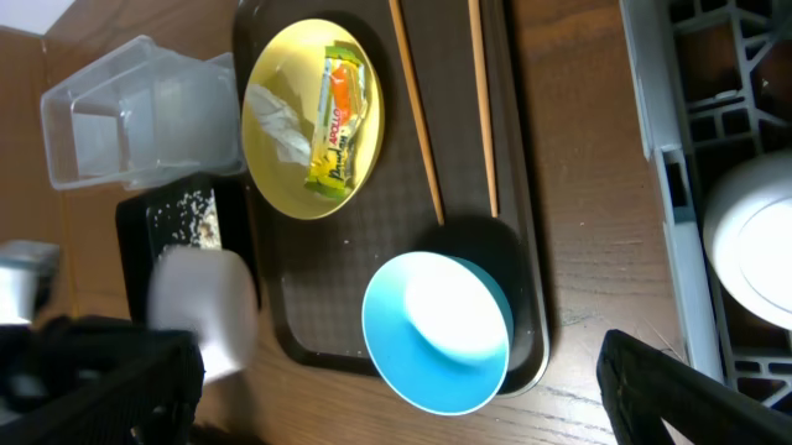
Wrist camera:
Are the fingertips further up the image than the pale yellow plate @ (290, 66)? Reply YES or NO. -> NO.
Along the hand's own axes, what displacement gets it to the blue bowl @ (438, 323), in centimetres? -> 3.7 centimeters to the right, 14.4 centimeters down, 19.5 centimeters forward.
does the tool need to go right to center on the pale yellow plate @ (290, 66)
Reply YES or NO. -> NO.
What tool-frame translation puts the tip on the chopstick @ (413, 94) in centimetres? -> 1.6 centimeters to the right, 2.9 centimeters up, 26.7 centimeters forward.
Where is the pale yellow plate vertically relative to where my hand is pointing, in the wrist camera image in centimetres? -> 4.6 centimeters up.
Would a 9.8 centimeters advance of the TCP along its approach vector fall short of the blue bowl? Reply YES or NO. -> YES.
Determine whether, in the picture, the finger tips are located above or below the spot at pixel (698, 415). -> Above.
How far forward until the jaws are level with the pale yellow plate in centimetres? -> 35.5 centimeters.
